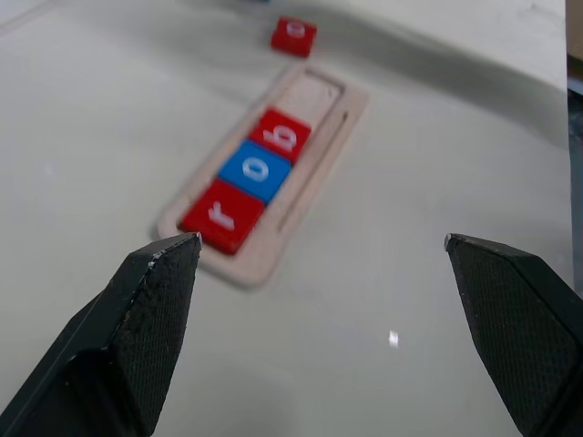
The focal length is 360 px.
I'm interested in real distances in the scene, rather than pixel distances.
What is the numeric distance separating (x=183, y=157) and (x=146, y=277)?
135 millimetres

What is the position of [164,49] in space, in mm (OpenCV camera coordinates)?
(-82, -110, 231)

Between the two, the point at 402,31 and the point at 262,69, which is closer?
the point at 262,69

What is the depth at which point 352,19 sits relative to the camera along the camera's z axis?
0.306 m

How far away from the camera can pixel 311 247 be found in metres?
0.186

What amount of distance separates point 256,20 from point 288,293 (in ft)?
0.712

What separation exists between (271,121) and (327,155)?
39 millimetres

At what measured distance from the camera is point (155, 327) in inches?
2.81

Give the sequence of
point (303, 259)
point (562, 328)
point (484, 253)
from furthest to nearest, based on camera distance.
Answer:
point (303, 259) > point (484, 253) > point (562, 328)

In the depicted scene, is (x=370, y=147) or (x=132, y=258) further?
(x=370, y=147)

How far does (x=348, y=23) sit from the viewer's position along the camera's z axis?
0.989 ft

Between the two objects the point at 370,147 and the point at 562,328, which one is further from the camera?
the point at 370,147

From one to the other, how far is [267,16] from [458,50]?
17.5cm

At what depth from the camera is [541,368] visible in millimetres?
64

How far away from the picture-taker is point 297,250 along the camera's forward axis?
0.602 feet

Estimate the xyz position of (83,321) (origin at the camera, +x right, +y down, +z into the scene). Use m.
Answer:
(-0.036, 0.018, 0.061)

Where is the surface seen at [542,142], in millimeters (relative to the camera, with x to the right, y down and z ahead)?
(195, -60, 277)

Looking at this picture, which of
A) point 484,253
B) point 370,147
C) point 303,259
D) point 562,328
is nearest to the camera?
point 562,328

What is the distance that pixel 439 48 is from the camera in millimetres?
316

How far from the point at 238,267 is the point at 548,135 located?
27.3 centimetres

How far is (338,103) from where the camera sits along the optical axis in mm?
246

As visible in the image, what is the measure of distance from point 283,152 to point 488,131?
0.548ft

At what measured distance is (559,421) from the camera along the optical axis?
62 mm
